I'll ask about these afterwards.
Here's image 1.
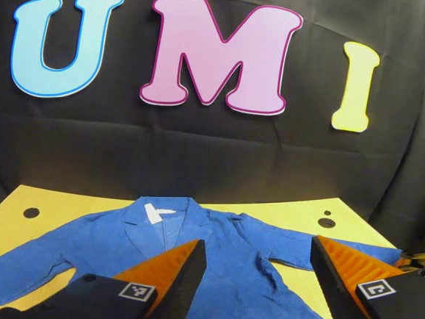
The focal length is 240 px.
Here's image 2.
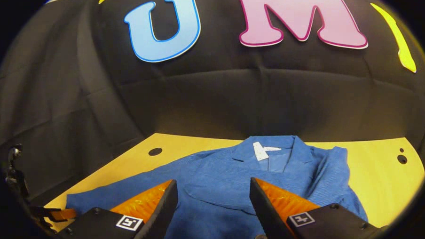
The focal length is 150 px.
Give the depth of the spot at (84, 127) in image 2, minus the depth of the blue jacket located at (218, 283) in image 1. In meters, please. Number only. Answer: 0.21
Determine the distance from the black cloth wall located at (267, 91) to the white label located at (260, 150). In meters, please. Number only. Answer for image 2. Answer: 0.20
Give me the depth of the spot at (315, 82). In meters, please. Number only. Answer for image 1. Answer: 0.56
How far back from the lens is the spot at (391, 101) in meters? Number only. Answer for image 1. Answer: 0.61
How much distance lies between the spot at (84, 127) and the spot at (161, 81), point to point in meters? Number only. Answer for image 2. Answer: 0.56
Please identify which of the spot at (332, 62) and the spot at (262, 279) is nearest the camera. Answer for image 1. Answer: spot at (262, 279)
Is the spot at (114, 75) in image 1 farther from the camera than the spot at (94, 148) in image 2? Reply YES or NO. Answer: NO
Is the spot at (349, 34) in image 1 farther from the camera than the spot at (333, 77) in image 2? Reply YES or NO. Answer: YES
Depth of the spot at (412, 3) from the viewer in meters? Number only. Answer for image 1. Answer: 0.45
